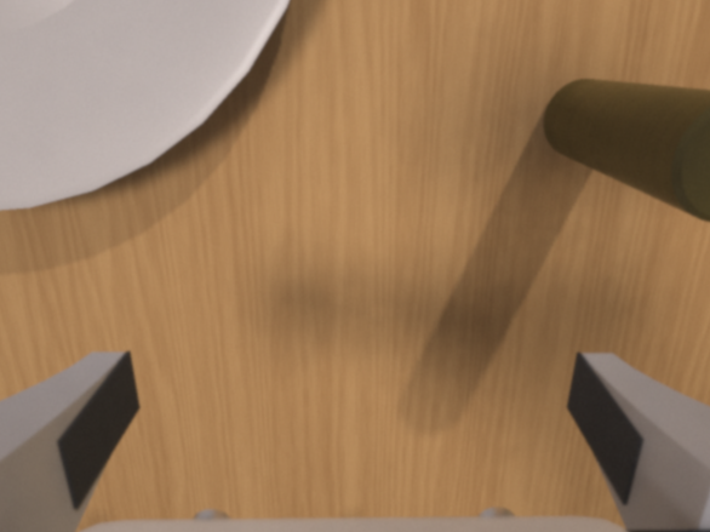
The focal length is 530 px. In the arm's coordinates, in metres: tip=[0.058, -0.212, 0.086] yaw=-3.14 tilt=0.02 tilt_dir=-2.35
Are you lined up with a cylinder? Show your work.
Cylinder: pixel (679, 143)
Going straight down, the gripper lands at: (355, 247)
Gap right in the picture ≈ 0.062 m
Gap up in the picture ≈ 0.049 m
Picture right, in the arm's axes = (cos(yaw), sin(yaw)) = (cos(-3.14), sin(-3.14)) = (-1.000, -0.002)
Picture up, in the arm's axes = (-sin(yaw), cos(yaw)) = (0.002, -1.000)
Move = gap right × picture right + gap up × picture up = 0.062 × (-1.000, -0.002) + 0.049 × (0.002, -1.000) = (-0.062, -0.049) m
New position = tip + move = (0.058, -0.212) + (-0.062, -0.049) = (-0.004, -0.261) m
Length of the move = √((-0.062)² + (-0.049)²) = 0.079 m
Lined up (within 0.02 m)? 0.079 ≥ 0.02, so no
